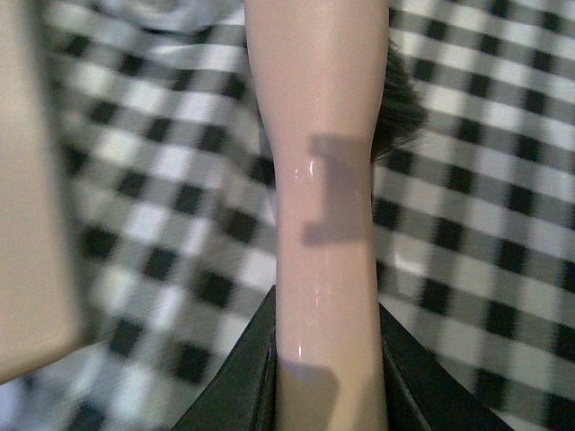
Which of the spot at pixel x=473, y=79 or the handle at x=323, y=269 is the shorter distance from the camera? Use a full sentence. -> Of the handle at x=323, y=269 and the spot at pixel x=473, y=79, the one nearer the lens is the handle at x=323, y=269.
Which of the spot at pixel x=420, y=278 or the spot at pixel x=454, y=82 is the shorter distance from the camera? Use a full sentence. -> Of the spot at pixel x=454, y=82 and the spot at pixel x=420, y=278, the one nearer the lens is the spot at pixel x=420, y=278.
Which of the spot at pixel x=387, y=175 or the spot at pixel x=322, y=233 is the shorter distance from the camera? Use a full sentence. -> Of the spot at pixel x=322, y=233 and the spot at pixel x=387, y=175, the one nearer the lens is the spot at pixel x=322, y=233.
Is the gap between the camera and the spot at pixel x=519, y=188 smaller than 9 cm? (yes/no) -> no
